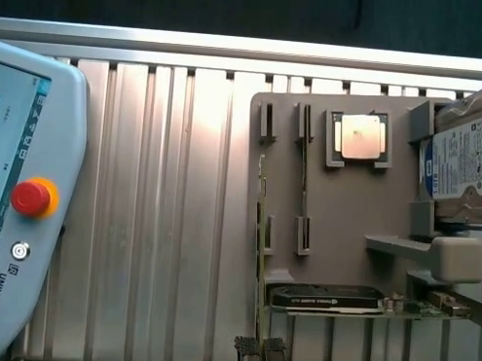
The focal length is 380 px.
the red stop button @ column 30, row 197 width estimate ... 3.1 cm
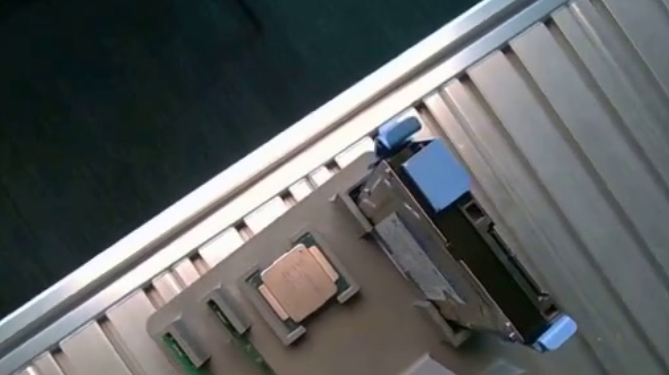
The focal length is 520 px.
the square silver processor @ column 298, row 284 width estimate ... 4.9 cm
